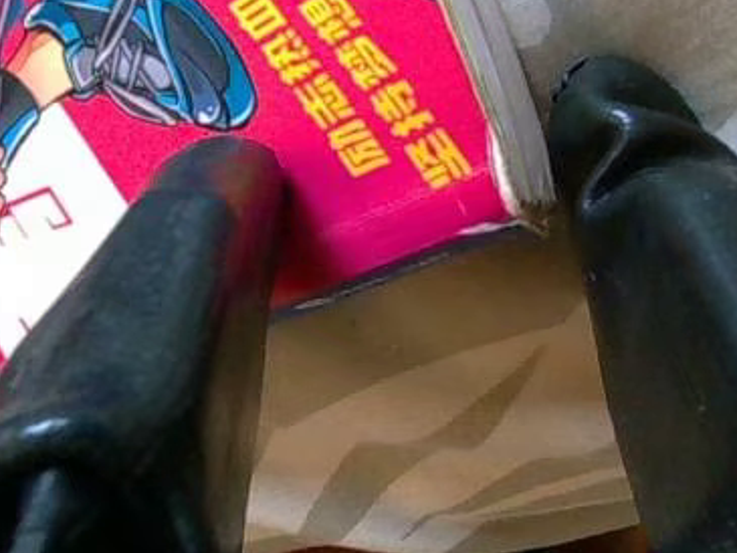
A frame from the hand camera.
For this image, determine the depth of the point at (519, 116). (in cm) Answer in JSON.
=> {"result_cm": 8.8}
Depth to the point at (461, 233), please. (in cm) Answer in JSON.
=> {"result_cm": 9.2}
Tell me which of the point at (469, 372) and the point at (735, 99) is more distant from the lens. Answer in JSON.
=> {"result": "point at (469, 372)"}
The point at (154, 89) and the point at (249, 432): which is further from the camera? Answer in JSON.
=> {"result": "point at (154, 89)"}
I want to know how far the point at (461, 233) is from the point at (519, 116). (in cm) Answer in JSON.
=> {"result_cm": 1.5}
